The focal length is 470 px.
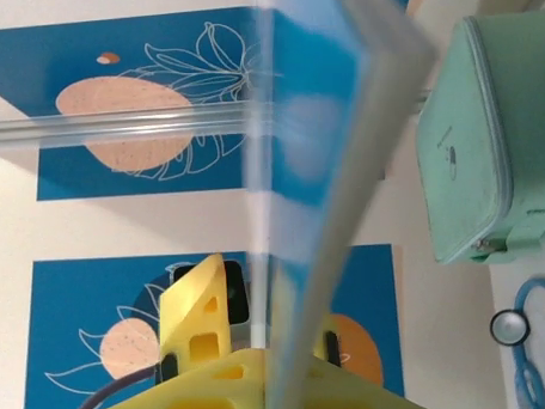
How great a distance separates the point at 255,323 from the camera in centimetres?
26.5

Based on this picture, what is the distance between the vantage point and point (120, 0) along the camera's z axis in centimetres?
52.3

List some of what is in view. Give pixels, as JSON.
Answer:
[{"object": "book", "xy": [325, 135]}]

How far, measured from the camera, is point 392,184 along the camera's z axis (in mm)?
777

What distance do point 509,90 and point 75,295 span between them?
27.68 inches

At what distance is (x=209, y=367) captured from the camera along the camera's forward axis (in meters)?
0.081

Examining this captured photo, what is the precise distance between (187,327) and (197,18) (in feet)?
1.585

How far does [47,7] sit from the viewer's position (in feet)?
1.716

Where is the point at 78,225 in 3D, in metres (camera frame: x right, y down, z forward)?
(-0.339, 0.036, 0.807)

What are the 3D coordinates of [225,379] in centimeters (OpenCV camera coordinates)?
(-0.8, 3.0, 7.9)

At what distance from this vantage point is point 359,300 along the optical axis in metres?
0.743

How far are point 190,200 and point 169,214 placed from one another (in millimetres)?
44

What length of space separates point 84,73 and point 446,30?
0.499m

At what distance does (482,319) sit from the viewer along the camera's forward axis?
0.714 meters

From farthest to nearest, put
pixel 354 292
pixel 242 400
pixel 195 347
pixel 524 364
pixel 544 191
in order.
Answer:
pixel 354 292, pixel 524 364, pixel 544 191, pixel 195 347, pixel 242 400

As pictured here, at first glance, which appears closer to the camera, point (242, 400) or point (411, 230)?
point (242, 400)

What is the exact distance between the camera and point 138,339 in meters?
0.756

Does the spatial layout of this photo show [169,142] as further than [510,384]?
Yes
